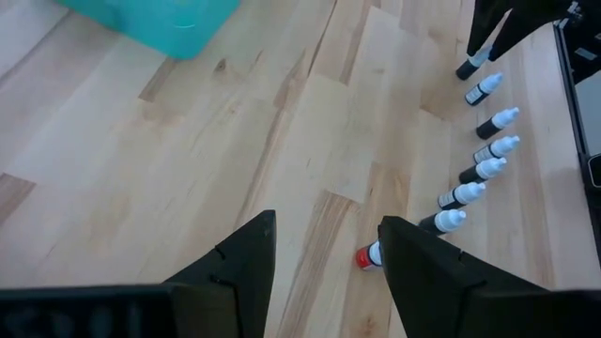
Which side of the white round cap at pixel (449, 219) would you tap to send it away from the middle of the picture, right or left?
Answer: Left
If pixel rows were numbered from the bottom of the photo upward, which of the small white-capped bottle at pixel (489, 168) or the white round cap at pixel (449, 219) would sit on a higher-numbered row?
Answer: The small white-capped bottle
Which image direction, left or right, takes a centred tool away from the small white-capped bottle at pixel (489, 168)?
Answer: Left
